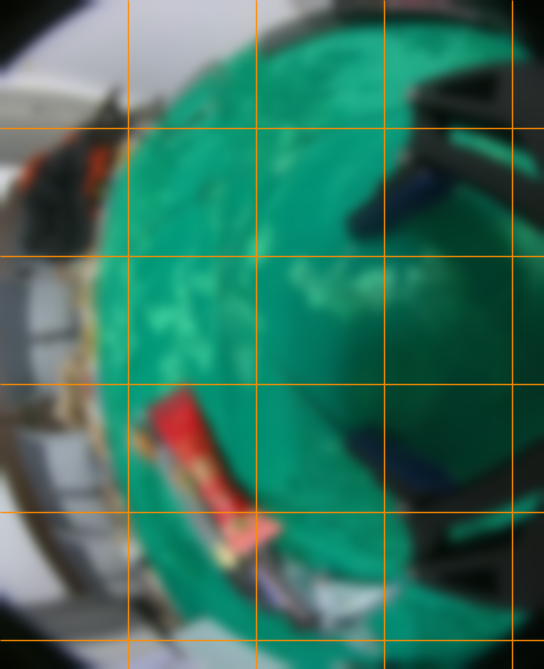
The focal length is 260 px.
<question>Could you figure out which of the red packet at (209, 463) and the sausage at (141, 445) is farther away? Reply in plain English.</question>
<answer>Between the sausage at (141, 445) and the red packet at (209, 463), the one that lies farther from the camera is the sausage.</answer>
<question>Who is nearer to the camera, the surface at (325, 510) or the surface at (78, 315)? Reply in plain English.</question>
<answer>In the comparison between the surface at (325, 510) and the surface at (78, 315), the closer to the camera is the surface at (325, 510).</answer>
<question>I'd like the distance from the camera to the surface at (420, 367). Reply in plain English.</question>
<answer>The depth at the surface at (420, 367) is 4.1 in.</answer>
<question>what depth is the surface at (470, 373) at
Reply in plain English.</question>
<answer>From the viewpoint of this photo, the surface at (470, 373) is 3.5 in away.</answer>
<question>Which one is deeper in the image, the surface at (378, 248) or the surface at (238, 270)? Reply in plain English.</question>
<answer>In terms of distance to the camera, between the surface at (238, 270) and the surface at (378, 248) the larger belongs to the surface at (238, 270).</answer>
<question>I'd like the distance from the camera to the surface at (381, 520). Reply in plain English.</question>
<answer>Relative to the camera, the surface at (381, 520) sits at a depth of 4.3 in.</answer>
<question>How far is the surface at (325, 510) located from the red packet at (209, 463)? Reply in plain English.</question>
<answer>The direct distance between the surface at (325, 510) and the red packet at (209, 463) works out to 3.4 in.</answer>
